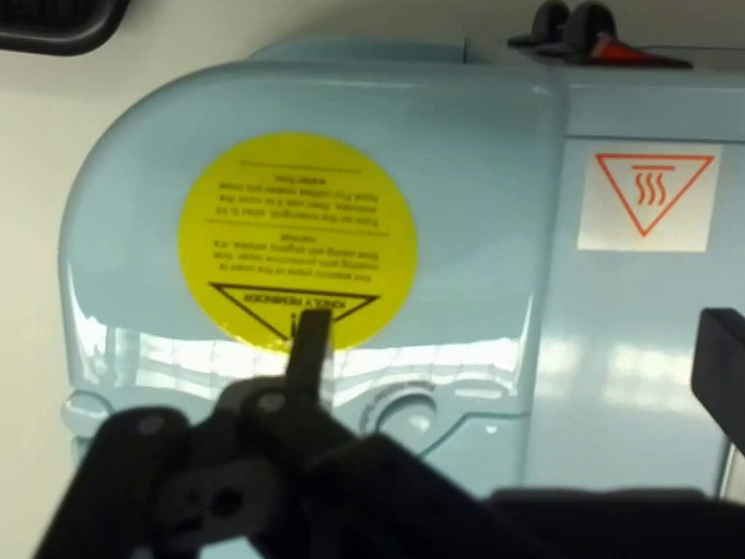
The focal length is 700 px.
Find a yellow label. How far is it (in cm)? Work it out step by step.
Position in the image: (296, 234)
Edge pixels: (176, 247), (415, 236)
Size in pixels = sqrt((415 - 176)^2 + (247 - 236)^2) = 239 px
Actual size: about 6.9 cm
Depth = focal length * actual size / size in pixels = 700 * 6.9 / 239 = 20.2 cm
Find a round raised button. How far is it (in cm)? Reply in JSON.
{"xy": [407, 415], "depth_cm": 21.5}
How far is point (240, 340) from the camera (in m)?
0.21
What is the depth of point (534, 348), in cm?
20.6
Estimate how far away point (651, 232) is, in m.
0.20
